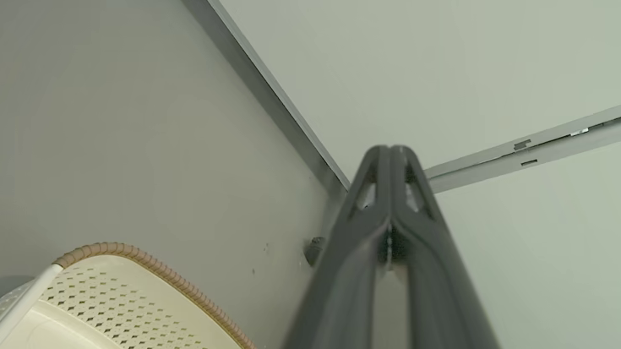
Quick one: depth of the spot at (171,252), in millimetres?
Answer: Looks like 648 millimetres.
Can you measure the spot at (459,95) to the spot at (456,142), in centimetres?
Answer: Somewhere around 11.6 centimetres.
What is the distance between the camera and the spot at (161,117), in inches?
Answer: 27.5 inches.
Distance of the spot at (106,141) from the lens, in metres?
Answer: The depth is 0.613 metres.
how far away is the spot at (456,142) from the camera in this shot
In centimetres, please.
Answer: It's 85.1 centimetres away.
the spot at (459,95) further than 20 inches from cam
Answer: yes
